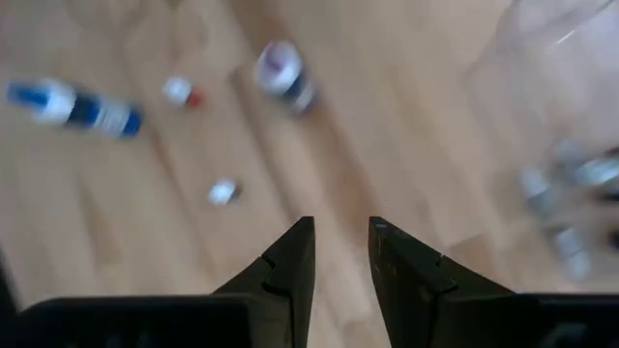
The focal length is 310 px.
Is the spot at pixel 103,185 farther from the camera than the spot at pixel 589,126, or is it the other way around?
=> the spot at pixel 103,185
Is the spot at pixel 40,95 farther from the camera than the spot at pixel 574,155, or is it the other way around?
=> the spot at pixel 574,155
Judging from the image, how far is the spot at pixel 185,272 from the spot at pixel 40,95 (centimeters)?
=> 20.0 centimetres
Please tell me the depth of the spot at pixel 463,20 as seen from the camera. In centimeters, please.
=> 29.9 centimetres
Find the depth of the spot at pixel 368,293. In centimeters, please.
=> 30.5 centimetres
